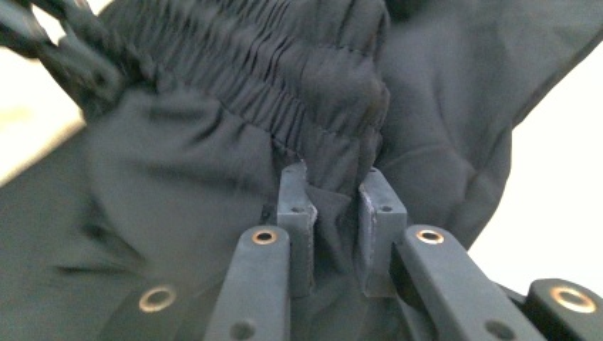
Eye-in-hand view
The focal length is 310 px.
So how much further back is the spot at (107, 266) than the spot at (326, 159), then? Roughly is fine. 2 in
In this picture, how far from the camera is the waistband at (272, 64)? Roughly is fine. 5 in
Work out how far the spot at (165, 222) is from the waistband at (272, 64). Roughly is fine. 3 in
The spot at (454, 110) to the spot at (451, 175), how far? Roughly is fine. 2 in
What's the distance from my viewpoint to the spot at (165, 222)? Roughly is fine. 5 in
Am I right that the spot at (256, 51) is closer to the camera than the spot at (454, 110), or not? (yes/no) yes
